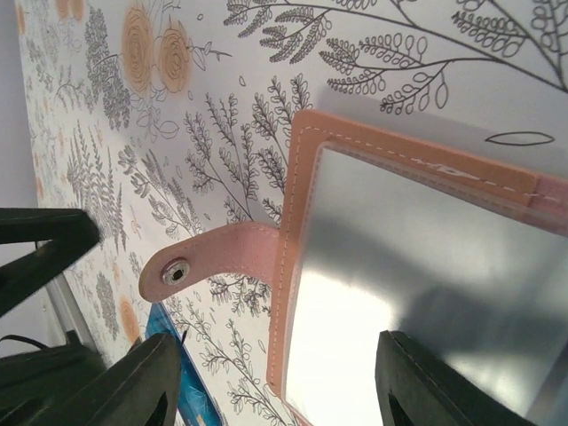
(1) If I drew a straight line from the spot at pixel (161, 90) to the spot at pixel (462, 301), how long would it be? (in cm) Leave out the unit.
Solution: 15.5
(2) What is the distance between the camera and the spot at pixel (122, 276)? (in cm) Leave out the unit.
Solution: 27.7
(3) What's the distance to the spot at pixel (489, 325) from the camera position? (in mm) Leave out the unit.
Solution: 76
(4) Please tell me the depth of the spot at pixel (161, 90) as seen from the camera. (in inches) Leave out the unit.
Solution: 6.9
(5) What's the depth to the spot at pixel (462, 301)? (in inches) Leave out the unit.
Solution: 3.1
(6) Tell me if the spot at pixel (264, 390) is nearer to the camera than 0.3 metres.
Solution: yep
